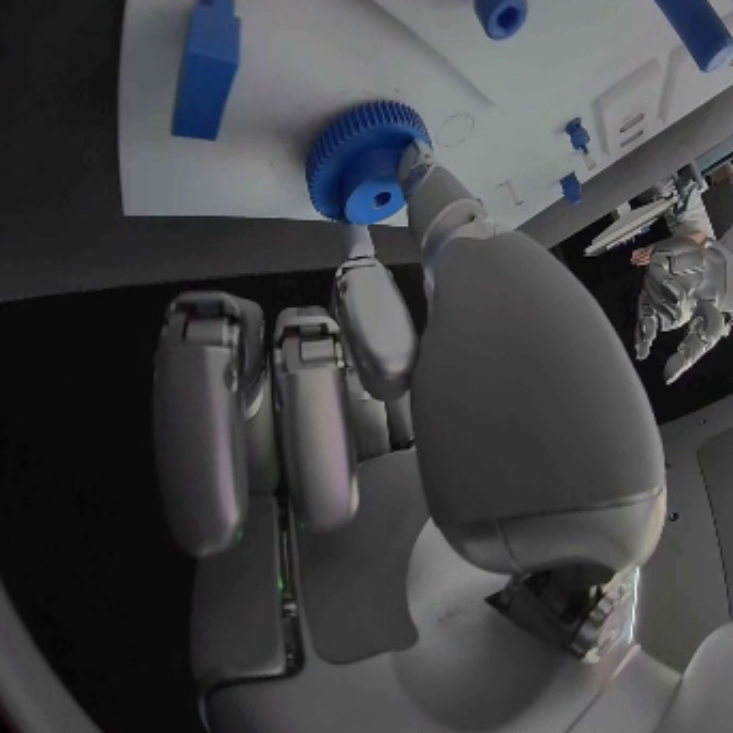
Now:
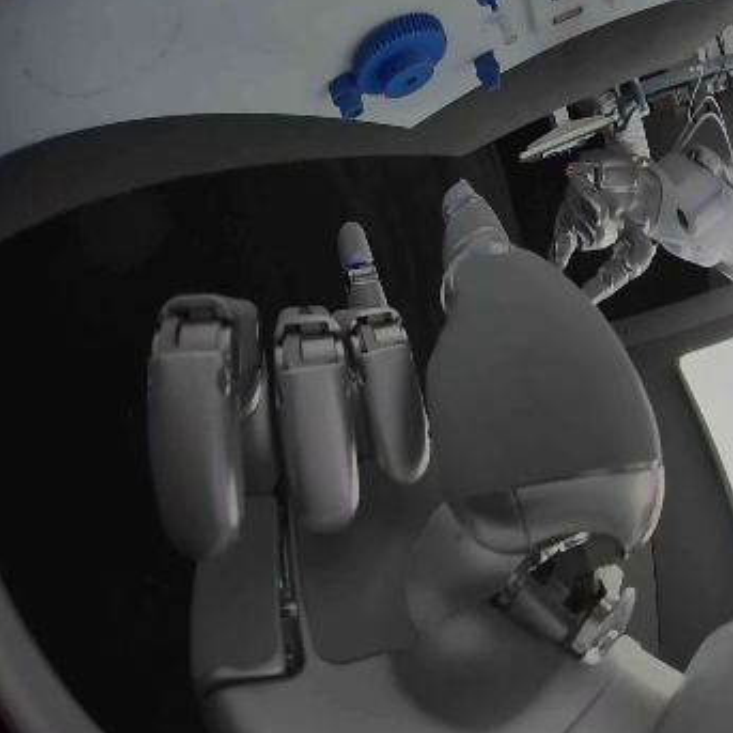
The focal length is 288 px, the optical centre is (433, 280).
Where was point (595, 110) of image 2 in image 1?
[655, 196]
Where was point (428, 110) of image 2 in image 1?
[518, 222]
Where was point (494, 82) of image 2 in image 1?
[577, 198]
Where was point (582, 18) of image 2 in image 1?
[643, 135]
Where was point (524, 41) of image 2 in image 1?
[600, 162]
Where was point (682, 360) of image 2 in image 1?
out of view
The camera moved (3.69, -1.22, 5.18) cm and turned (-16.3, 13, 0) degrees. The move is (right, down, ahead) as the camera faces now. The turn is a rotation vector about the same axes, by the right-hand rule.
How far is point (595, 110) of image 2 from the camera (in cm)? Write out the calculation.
Same point in image 1: (655, 196)
Lens distortion: too large to triangulate
Depth ~ 143.1 cm
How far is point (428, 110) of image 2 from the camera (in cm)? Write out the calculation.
Same point in image 1: (518, 222)
Lens distortion: too large to triangulate
Depth ~ 30.0 cm
